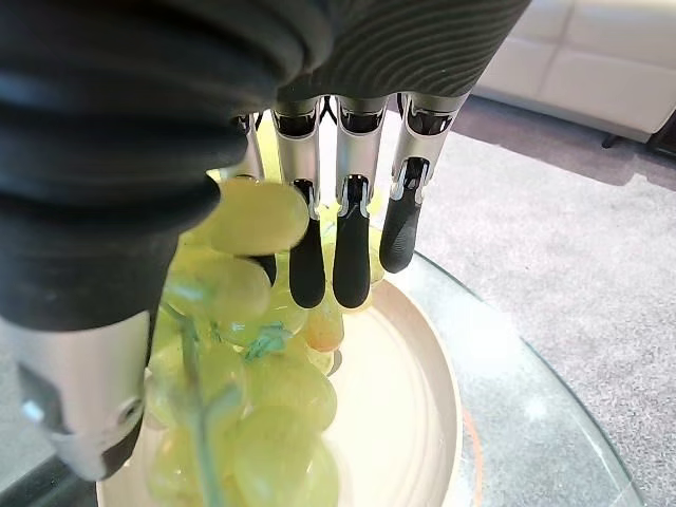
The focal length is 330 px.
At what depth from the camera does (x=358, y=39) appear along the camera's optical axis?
6.9 cm

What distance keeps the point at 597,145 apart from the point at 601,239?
1.357 feet

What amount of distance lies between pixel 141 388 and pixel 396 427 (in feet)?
0.491

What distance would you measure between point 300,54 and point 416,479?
188 millimetres

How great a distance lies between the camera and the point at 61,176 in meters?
0.043

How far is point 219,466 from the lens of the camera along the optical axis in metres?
0.163

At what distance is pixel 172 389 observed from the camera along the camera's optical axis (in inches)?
6.82

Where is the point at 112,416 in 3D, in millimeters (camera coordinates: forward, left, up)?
(73, 45, -31)

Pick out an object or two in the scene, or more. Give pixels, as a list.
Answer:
- grapes (249, 313)

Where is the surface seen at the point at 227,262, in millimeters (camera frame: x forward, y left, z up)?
(120, 33, 3)

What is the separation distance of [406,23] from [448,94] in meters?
0.033

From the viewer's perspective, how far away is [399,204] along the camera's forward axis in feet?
0.445

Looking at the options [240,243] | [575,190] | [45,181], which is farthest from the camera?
[575,190]

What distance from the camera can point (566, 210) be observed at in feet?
2.805

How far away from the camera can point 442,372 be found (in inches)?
7.39

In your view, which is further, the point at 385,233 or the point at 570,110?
the point at 570,110

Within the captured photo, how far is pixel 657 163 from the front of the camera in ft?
3.146

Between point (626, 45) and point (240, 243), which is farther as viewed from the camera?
point (626, 45)
